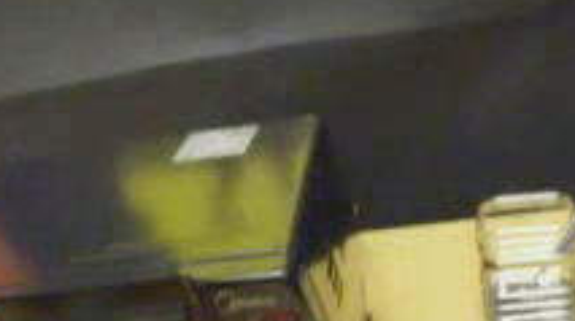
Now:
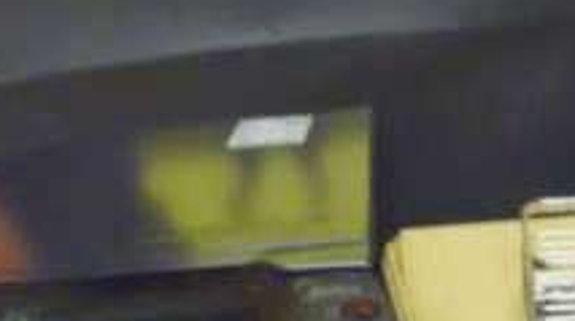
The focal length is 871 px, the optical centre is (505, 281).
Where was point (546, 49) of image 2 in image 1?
[516, 45]
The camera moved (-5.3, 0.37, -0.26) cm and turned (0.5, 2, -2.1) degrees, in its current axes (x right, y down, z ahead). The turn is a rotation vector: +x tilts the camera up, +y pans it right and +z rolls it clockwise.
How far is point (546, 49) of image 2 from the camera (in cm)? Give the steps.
Same point in image 1: (516, 45)
Lens distortion: too large to triangulate
Depth by eye: about 90.6 cm
